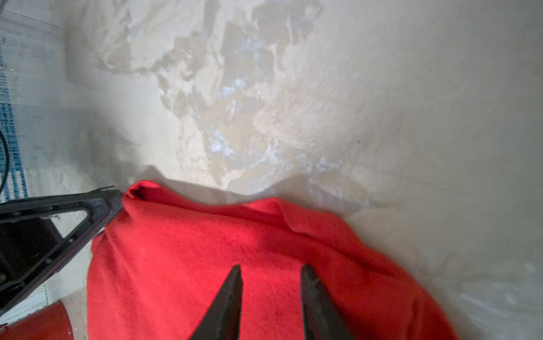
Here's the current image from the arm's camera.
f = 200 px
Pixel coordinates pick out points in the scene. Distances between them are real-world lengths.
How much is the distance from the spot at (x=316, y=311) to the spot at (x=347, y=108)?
Just about 7.7 cm.
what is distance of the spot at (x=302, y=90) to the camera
Approximately 9.9 cm.
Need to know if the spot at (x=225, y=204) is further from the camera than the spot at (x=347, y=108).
Yes
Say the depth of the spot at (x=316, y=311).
It's about 6.9 cm away.
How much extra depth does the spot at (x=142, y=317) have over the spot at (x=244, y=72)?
by 5.6 cm
